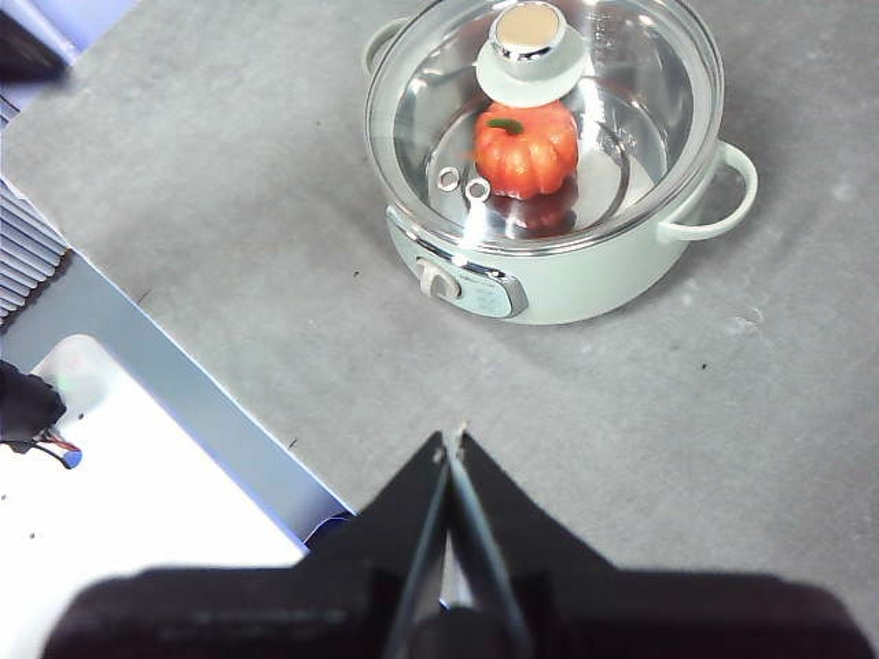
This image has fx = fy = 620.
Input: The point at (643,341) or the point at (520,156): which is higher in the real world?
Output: The point at (520,156) is higher.
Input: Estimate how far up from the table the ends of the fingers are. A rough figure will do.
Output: The drop is 342 millimetres.
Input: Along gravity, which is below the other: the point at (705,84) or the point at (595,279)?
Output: It's the point at (595,279).
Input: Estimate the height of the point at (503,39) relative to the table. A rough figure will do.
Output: It's 193 millimetres up.
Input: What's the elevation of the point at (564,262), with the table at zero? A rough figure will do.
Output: It's 121 millimetres up.
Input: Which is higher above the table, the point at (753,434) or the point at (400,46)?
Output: It's the point at (400,46).
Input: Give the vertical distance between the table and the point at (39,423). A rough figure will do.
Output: Its height is 22 millimetres.
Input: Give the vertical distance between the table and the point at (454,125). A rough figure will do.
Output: It's 53 millimetres up.
